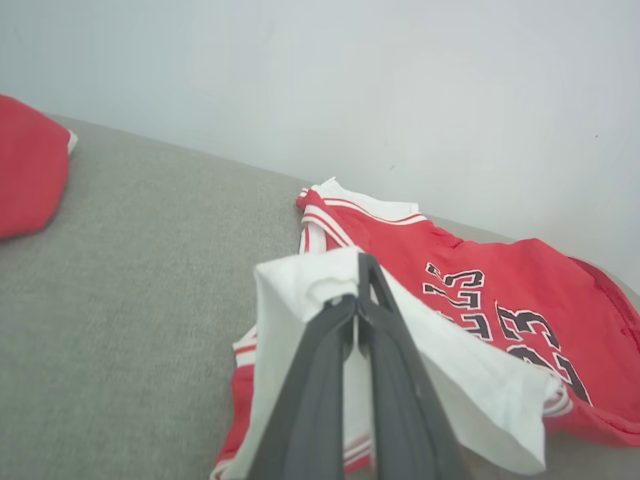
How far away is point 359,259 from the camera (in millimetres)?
94

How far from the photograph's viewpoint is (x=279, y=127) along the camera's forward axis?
0.553 metres

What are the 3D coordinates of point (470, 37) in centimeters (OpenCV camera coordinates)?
(23.8, -32.3, 49.8)

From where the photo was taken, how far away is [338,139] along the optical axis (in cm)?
57.2

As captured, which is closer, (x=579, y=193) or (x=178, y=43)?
(x=178, y=43)

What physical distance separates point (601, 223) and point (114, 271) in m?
0.967

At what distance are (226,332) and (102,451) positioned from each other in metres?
0.078

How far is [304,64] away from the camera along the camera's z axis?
19.86 inches

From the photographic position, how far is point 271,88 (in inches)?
20.45

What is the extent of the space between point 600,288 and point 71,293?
1.654ft

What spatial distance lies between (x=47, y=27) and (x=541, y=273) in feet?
2.355

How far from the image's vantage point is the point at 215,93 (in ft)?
1.696

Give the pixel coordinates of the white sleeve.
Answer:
(303, 281)

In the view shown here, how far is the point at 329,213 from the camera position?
0.308 metres

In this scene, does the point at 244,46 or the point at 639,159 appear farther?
the point at 639,159

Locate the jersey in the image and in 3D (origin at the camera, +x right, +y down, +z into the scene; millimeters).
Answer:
[482, 301], at (153, 57, 290)

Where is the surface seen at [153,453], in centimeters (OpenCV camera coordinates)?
(-7.4, 9.4, 13.9)

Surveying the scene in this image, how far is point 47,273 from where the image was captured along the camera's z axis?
0.190 metres

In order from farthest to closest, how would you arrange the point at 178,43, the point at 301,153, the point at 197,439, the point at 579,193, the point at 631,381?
the point at 579,193 → the point at 301,153 → the point at 178,43 → the point at 631,381 → the point at 197,439
